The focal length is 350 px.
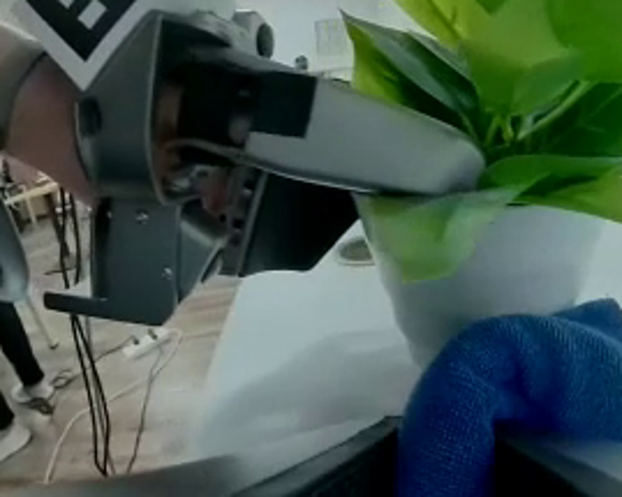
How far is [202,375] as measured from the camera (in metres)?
1.603

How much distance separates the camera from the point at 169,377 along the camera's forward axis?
1.636 m

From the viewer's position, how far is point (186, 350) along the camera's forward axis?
1813 millimetres

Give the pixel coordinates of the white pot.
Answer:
[500,269]

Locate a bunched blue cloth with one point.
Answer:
(472, 387)

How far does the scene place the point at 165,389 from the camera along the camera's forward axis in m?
1.564
